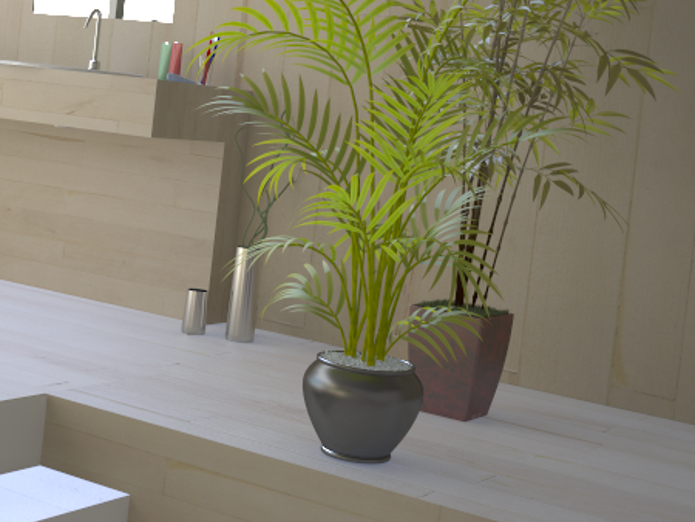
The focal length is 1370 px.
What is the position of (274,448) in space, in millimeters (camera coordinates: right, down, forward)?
(-160, 401, 2983)

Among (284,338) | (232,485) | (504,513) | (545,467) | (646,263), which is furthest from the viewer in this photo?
(284,338)

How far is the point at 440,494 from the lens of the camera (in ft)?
9.19

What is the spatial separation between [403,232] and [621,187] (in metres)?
1.07

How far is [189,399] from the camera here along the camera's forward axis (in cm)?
335

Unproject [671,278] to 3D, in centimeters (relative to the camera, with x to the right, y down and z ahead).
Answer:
(87, 4, 387)

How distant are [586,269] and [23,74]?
1.83m

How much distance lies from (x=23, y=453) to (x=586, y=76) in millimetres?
1900

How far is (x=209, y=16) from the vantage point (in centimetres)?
457

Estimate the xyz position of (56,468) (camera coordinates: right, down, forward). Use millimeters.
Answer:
(-681, 486, 3195)

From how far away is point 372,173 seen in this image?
269 centimetres

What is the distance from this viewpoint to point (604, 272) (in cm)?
396

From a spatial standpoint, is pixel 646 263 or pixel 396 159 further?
pixel 646 263

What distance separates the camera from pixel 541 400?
12.9 feet

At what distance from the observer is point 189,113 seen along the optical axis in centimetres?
420

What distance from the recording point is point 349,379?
2881mm

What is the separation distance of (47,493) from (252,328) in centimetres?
131

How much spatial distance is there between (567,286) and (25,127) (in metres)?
2.02

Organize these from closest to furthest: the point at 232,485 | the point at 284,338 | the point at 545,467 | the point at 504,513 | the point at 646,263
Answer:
1. the point at 504,513
2. the point at 232,485
3. the point at 545,467
4. the point at 646,263
5. the point at 284,338

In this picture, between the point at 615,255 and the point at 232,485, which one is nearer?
the point at 232,485

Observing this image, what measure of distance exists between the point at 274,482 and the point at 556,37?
1353 millimetres

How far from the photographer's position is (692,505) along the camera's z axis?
2.99 metres

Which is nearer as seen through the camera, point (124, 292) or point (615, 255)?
point (615, 255)
